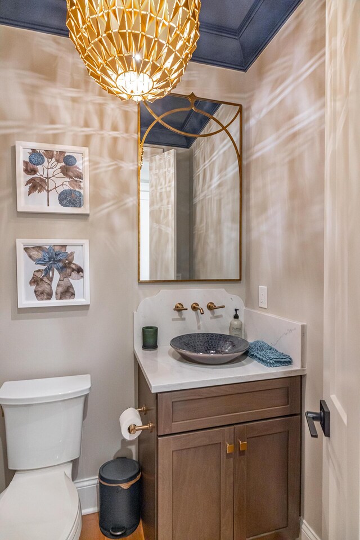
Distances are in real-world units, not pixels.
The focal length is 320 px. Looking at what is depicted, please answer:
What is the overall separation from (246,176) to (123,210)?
0.82 m

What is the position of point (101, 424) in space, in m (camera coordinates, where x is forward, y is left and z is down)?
(1.83, 0.45, 0.90)

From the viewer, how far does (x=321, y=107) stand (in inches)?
54.1

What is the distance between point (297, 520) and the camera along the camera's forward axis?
1526 millimetres

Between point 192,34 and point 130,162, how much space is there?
968mm

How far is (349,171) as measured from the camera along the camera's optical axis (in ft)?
2.32

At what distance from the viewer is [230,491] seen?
1414 mm

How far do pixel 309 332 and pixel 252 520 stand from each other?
2.99 ft

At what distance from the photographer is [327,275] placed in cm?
86

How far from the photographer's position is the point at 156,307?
6.24 feet

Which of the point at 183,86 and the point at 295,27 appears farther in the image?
the point at 183,86

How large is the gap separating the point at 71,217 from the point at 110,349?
78cm

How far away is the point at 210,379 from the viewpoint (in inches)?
54.3

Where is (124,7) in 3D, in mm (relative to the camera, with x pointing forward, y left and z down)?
(831, 146, -692)

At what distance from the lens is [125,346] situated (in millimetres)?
1869

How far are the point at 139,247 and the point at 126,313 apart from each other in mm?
395

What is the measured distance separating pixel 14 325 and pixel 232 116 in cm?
180

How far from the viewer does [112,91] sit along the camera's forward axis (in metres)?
1.05

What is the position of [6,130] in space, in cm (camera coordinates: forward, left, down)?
(165, 91, -73)
